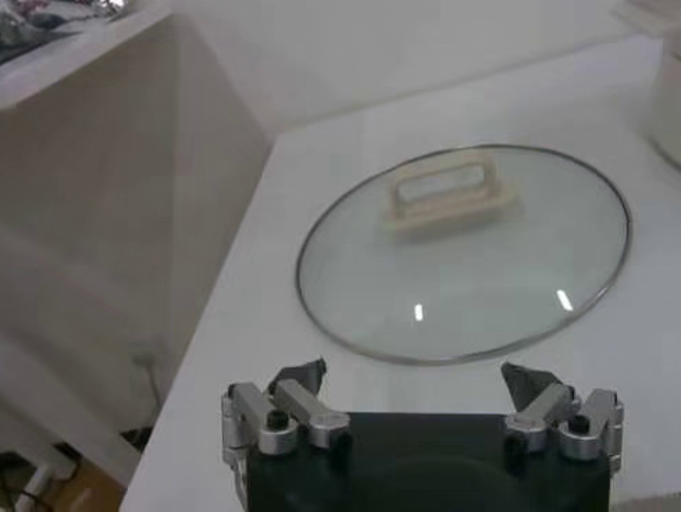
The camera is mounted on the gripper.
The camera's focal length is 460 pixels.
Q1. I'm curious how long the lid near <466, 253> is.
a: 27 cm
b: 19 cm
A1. a

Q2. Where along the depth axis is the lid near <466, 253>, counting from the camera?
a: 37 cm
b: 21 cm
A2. a

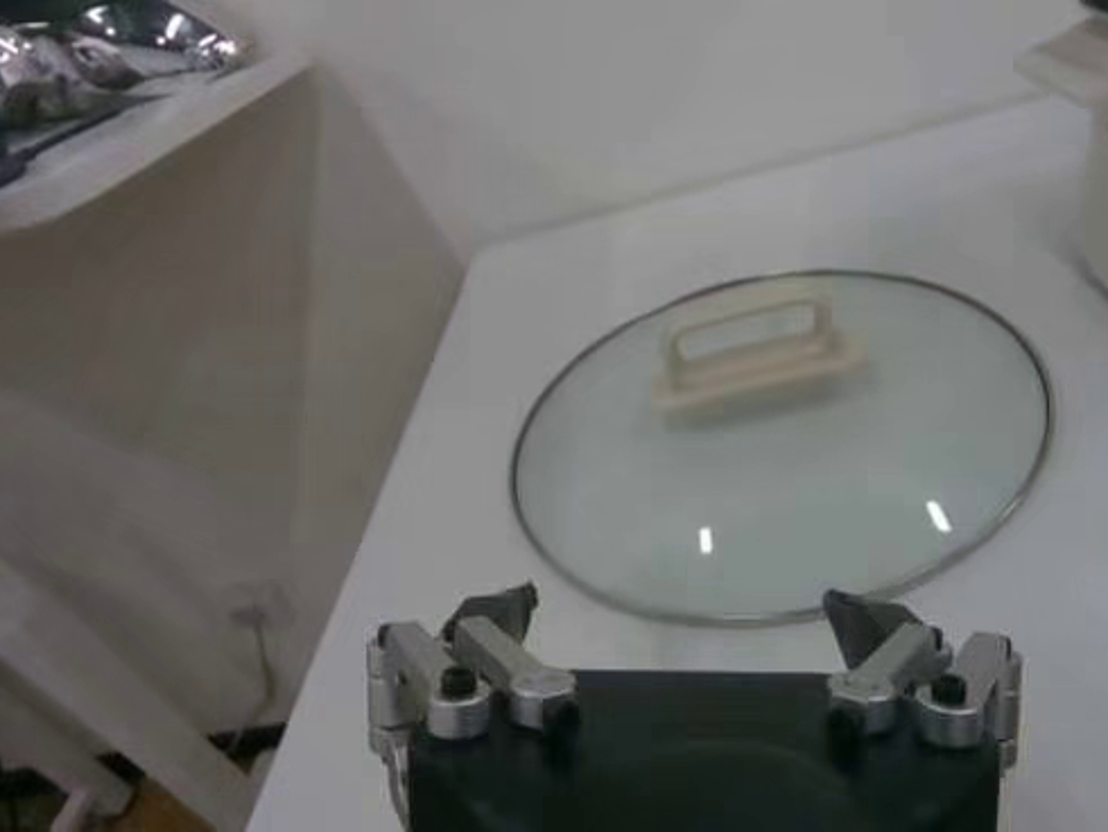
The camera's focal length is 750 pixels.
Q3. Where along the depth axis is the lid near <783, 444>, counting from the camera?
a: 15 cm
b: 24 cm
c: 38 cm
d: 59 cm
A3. c

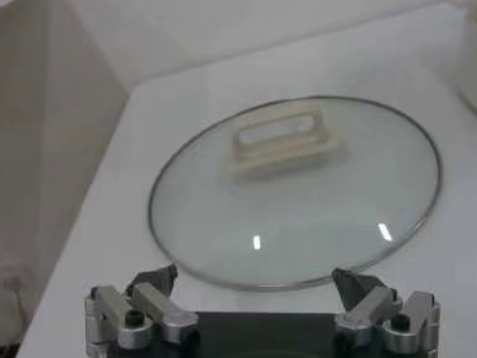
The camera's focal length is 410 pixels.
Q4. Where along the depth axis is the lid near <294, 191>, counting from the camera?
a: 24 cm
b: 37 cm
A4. b

